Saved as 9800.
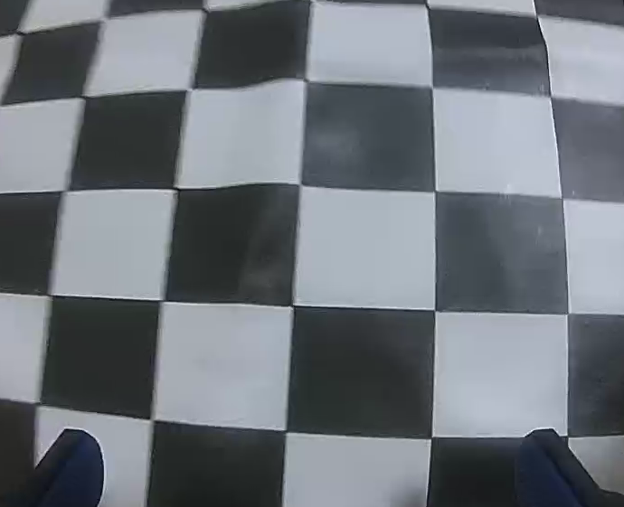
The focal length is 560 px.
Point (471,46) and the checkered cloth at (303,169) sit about eight centimetres from each other.
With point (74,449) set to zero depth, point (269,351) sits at seven centimetres.
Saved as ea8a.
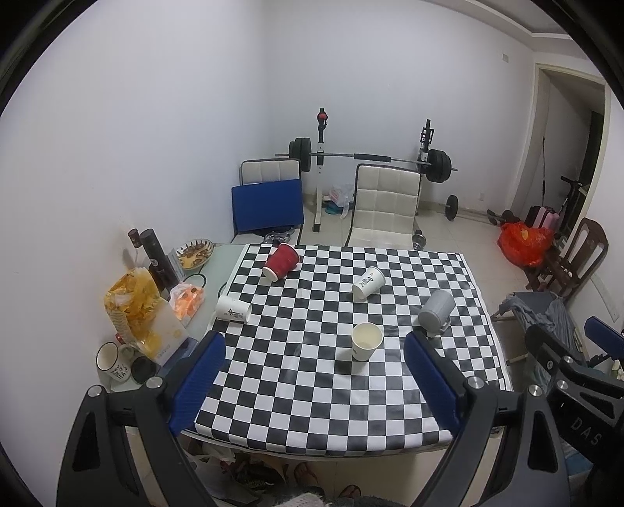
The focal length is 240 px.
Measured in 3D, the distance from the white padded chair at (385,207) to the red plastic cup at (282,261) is ninety-one centimetres.
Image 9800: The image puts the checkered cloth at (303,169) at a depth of eighteen centimetres.
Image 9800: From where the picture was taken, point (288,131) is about nineteen centimetres away.
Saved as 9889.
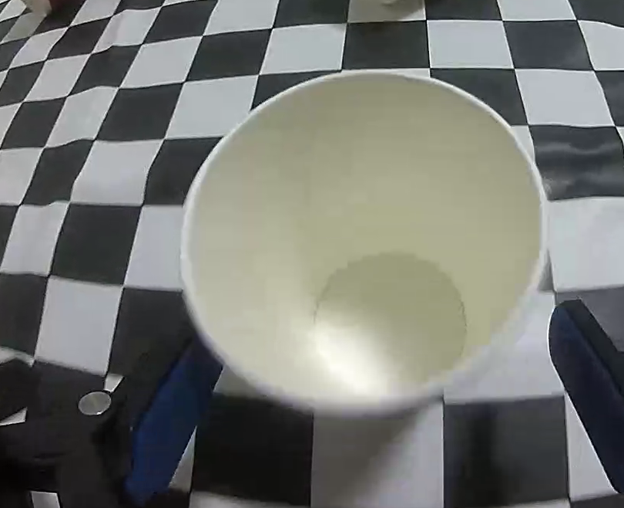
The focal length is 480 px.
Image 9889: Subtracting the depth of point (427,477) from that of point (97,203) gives seven centimetres.
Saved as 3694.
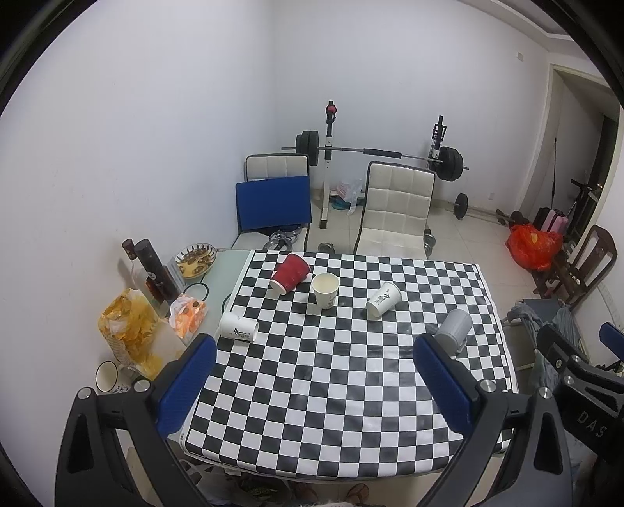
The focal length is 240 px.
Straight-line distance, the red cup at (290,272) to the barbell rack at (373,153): one hundred sixty-four centimetres.
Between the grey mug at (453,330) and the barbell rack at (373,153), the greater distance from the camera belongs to the barbell rack.
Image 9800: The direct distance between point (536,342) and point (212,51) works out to fifteen centimetres.
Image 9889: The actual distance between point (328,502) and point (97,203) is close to sixteen centimetres.
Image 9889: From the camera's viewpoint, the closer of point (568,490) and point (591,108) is point (568,490).
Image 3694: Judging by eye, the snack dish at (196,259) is eighty-two centimetres from the camera.
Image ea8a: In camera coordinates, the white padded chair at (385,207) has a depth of one hundred forty-one centimetres.
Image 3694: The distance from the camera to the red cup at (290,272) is seventy-two centimetres.
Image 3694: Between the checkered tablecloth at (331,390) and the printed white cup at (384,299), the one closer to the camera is the checkered tablecloth.
